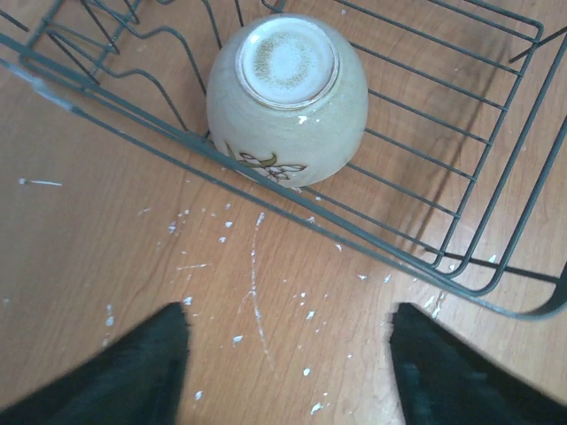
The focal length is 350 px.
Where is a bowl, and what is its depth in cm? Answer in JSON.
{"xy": [288, 88], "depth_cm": 17.8}
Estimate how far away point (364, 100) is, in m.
0.211
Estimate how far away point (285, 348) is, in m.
0.256
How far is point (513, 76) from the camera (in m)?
0.298
